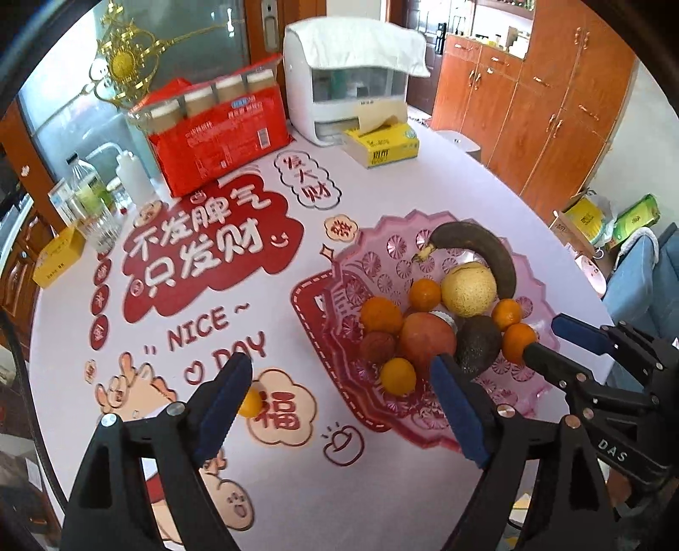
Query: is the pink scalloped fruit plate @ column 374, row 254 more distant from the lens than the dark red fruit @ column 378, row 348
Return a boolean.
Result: True
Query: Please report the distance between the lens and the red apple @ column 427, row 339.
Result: 23.2 centimetres or so.
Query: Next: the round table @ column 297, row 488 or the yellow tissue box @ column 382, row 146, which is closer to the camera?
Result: It's the round table.
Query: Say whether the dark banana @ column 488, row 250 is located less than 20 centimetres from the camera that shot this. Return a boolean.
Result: False
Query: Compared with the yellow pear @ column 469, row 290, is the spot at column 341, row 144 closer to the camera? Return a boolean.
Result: False
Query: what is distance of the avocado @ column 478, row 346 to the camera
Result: 23.7 centimetres, roughly.
